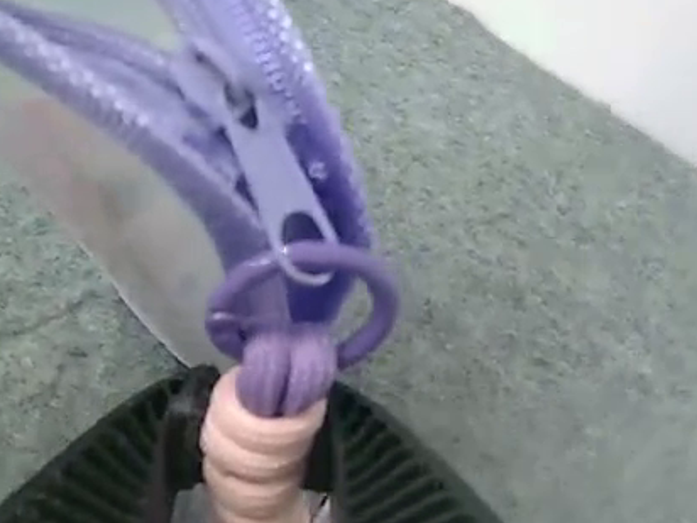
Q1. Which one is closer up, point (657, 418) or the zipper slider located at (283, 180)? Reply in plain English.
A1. In the depth comparison of point (657, 418) and the zipper slider located at (283, 180), the closer one is the zipper slider located at (283, 180).

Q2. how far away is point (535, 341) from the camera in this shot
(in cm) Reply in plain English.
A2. From where the picture was taken, point (535, 341) is about 31.9 cm away.

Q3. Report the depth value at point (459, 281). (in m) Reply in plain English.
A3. The distance between the lens and point (459, 281) is 0.330 m.

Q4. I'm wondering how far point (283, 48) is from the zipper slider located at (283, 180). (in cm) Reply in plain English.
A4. As the crow flies, the zipper slider located at (283, 180) to point (283, 48) is 1.8 cm.

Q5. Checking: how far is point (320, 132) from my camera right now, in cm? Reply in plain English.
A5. From where the picture was taken, point (320, 132) is about 10.3 cm away.

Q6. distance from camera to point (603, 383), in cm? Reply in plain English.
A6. Point (603, 383) is at a depth of 31.3 cm.

